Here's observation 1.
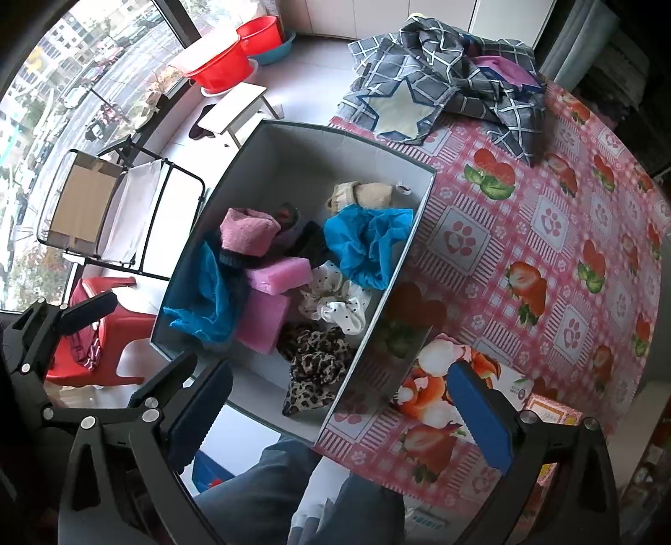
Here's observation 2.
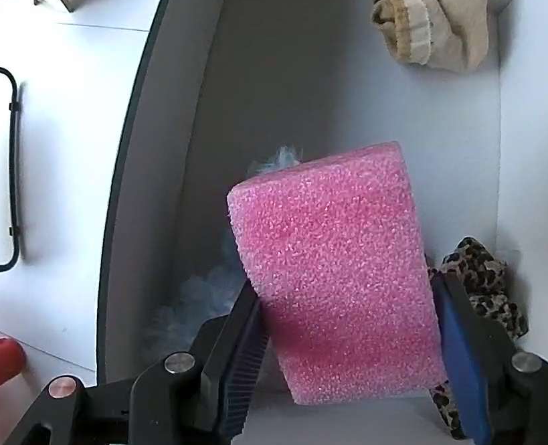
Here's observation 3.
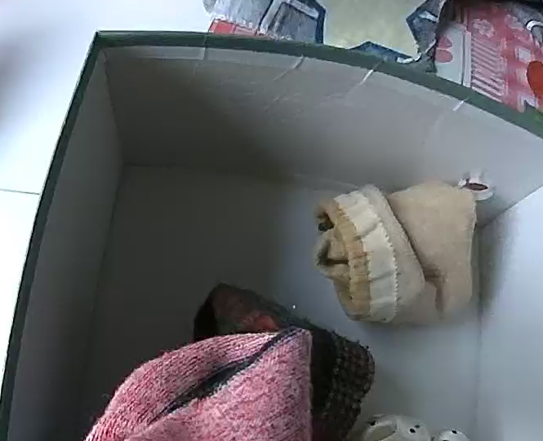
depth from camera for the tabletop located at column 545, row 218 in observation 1 About 29.4 centimeters
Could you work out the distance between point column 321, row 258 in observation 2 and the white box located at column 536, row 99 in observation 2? About 18.4 centimeters
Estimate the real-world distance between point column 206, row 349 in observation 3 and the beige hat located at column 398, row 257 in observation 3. About 11.2 centimeters
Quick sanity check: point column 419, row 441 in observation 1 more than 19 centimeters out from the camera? Yep
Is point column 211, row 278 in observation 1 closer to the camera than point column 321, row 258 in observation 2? Nope
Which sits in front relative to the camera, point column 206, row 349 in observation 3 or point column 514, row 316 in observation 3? Point column 206, row 349 in observation 3
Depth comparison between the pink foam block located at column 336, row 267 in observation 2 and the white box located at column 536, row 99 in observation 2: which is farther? The white box
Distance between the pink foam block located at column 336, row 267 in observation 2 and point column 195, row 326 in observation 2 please About 10.4 centimeters
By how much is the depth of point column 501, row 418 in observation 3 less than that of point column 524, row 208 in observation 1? 8.9 centimeters
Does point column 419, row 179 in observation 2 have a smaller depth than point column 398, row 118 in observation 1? Yep
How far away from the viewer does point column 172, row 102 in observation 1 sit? About 91.5 centimeters
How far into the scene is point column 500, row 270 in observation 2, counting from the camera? About 20.0 centimeters
